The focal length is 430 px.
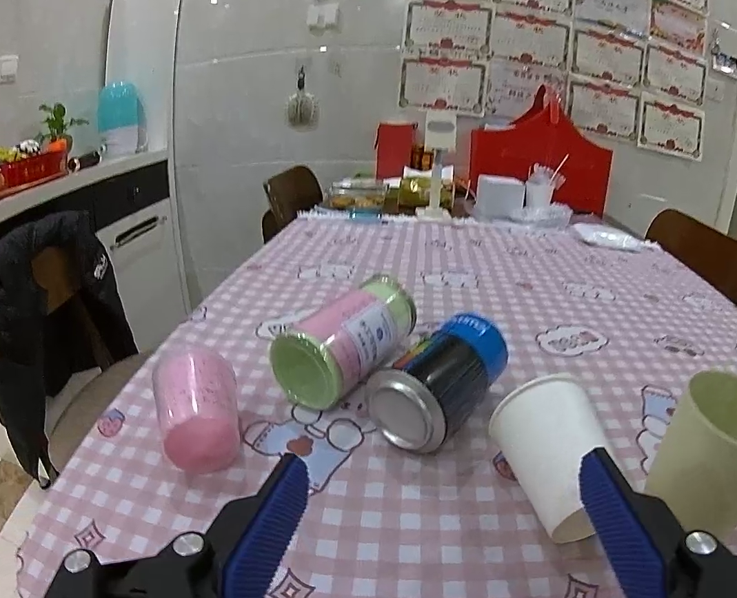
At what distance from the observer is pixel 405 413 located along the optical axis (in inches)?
10.60

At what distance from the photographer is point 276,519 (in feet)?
0.279

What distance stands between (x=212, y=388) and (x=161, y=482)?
79 millimetres

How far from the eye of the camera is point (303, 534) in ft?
0.732

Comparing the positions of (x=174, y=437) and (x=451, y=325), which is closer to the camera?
(x=174, y=437)

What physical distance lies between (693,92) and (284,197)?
56.57 inches

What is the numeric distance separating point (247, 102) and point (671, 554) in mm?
1570

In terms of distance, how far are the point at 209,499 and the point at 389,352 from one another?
0.637ft

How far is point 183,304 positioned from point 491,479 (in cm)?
162.1

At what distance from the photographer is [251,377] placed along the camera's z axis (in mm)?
373

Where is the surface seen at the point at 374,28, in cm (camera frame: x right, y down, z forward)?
(-2.0, -89.1, 119.8)

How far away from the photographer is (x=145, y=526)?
220 mm

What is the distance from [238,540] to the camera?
71mm

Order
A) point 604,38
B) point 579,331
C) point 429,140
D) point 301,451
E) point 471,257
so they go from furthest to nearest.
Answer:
point 604,38 → point 429,140 → point 471,257 → point 579,331 → point 301,451

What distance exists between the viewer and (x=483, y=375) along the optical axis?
298 mm

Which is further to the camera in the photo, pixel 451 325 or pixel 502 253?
pixel 502 253

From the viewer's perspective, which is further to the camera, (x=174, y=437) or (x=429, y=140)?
(x=429, y=140)

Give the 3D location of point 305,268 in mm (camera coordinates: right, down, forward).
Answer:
(-94, -46, 627)

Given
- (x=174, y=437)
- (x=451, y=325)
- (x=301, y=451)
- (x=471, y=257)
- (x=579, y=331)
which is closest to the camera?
(x=174, y=437)

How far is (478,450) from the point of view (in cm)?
28.8

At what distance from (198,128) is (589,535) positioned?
1624mm

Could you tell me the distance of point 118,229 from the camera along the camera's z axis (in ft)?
3.952

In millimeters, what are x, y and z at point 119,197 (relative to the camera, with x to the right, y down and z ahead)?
(-825, -346, 1196)
